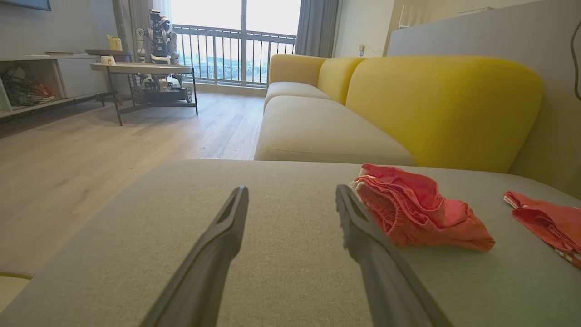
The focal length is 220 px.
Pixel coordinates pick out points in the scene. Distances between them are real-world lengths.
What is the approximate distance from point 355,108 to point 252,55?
9.654 feet

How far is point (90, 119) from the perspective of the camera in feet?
6.258

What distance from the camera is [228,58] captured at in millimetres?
3756

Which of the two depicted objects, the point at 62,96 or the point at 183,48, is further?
the point at 183,48

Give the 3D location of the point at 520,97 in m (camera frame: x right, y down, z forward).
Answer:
(0.703, -0.231, 0.642)

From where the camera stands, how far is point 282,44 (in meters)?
3.674

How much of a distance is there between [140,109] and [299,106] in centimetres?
171.3

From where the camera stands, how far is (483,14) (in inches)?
35.57

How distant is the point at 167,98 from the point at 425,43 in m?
2.604

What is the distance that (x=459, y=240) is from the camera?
275 millimetres

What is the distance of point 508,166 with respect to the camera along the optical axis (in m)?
0.748

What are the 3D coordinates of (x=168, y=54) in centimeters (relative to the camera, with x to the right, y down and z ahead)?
(-142.6, -138.5, 252.8)

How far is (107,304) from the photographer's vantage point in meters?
0.209

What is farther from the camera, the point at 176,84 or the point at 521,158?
the point at 176,84

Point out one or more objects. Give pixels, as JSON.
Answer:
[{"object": "balcony window", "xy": [236, 41]}]

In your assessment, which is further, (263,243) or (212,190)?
(212,190)

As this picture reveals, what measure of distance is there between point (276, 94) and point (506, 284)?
182.0 cm

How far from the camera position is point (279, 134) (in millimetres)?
801
